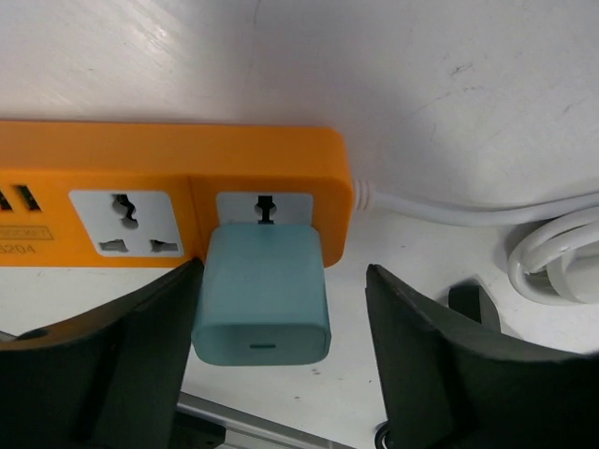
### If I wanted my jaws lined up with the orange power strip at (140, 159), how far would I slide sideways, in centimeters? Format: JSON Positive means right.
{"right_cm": -4.6}

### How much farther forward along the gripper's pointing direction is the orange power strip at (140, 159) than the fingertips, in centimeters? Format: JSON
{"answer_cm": 1.1}

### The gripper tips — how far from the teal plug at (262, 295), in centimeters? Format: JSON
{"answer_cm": 4.0}

